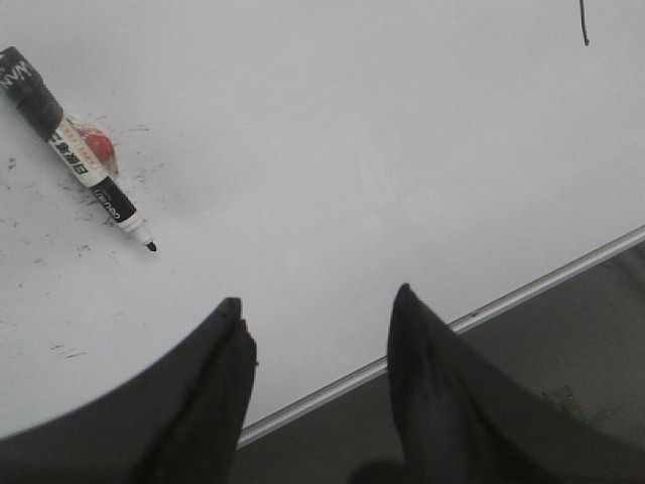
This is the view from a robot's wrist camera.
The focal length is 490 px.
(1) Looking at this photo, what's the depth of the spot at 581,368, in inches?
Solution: 43.6
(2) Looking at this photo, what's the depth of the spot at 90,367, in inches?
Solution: 14.3
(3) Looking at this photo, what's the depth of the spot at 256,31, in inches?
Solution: 12.1
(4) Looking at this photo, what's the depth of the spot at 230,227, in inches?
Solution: 14.0
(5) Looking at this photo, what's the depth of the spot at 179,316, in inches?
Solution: 14.6
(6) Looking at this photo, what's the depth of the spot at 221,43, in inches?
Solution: 12.0
